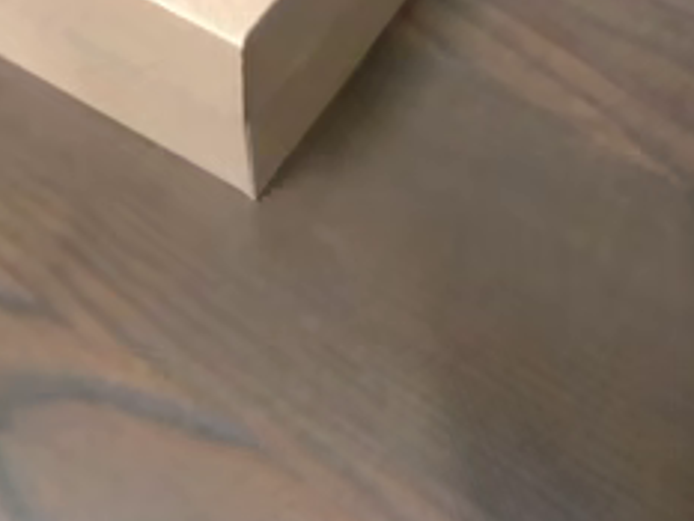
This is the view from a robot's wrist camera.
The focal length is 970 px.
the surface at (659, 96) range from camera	16 inches.
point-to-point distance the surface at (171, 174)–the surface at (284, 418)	4 inches.
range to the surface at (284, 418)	13 inches.
